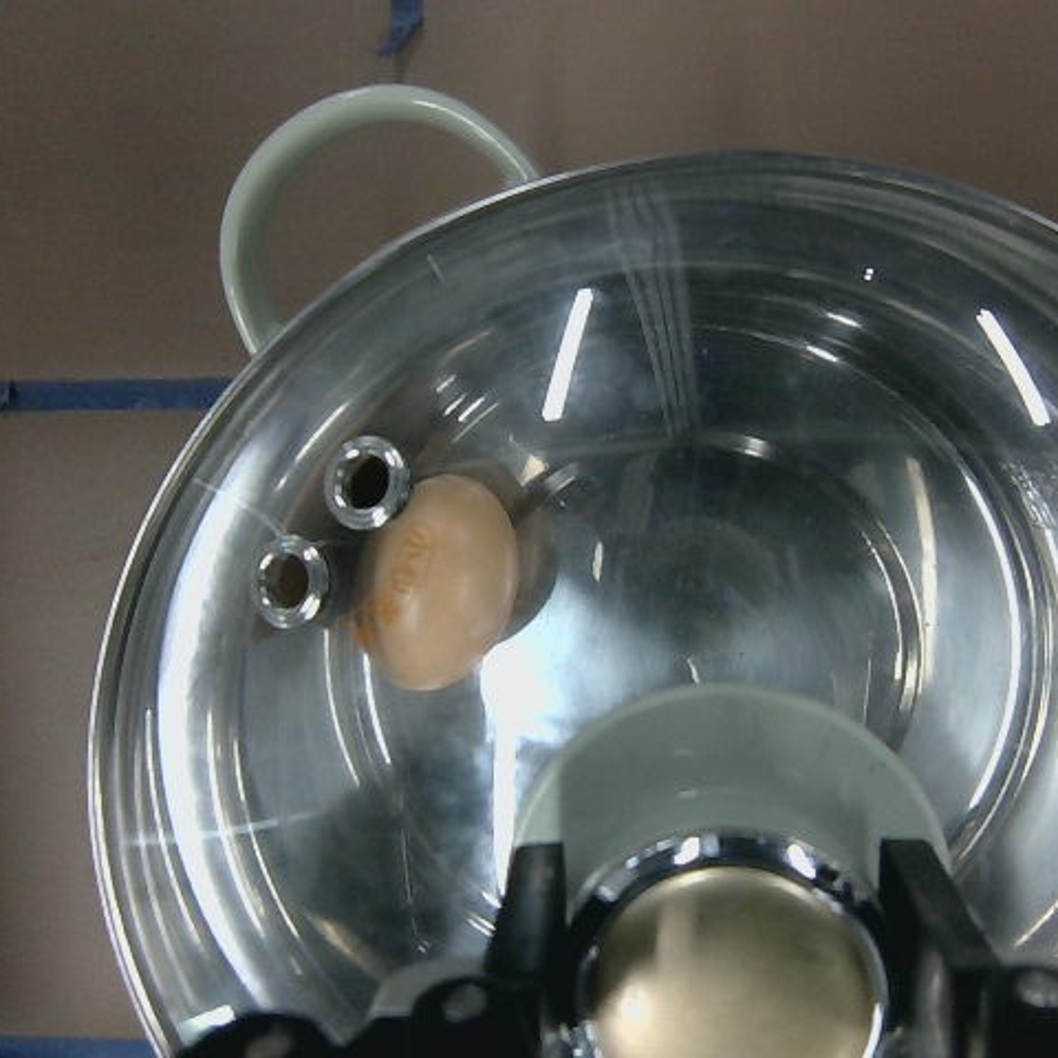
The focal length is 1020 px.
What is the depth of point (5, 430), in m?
0.337
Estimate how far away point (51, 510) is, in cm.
34.0
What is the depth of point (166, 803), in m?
0.203
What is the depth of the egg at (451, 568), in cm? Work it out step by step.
Physical span ≈ 5.2 cm
Edge pixels: (373, 659), (503, 509)
Apparent span = √((503 - 373)² + (659 - 509)²) = 198 px
Distance from the camera = focal length · physical span / apparent span = 1020 · 5.2 / 198 = 26.8 cm
